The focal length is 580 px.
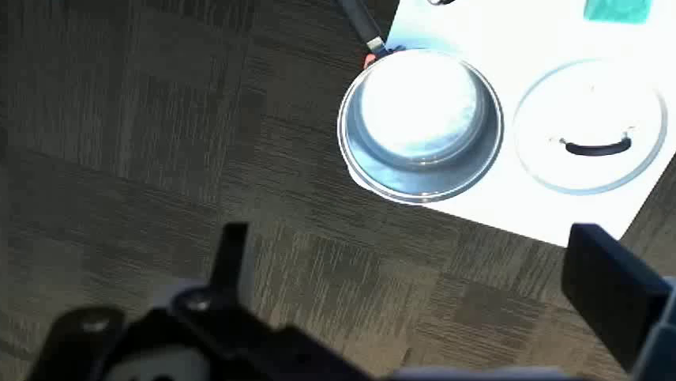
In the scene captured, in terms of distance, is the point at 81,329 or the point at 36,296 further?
the point at 36,296

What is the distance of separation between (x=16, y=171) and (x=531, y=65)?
141.9 cm

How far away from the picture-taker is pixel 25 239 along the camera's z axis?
166.2 centimetres

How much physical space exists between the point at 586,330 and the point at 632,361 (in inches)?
65.35

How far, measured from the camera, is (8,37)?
1383 mm

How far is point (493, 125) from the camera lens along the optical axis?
2.064 ft

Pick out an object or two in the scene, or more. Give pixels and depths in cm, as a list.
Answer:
- floor (355, 304): 167.3 cm
- pot (421, 125): 72.0 cm

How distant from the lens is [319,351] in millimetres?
93

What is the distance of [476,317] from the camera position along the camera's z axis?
165.3 cm

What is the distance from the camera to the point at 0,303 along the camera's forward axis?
1.787 meters

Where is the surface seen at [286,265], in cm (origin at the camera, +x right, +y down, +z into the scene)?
(-14.8, 21.3, 163.6)

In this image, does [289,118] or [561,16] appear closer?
[561,16]

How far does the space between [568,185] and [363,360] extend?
3.806 feet

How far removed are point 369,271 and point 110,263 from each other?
0.763 metres

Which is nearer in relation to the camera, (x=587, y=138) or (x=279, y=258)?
(x=587, y=138)

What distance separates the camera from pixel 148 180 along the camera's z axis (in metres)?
1.535

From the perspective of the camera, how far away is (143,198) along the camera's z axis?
1566 mm

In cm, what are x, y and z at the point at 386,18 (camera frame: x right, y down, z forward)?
(10.7, -38.5, 129.9)
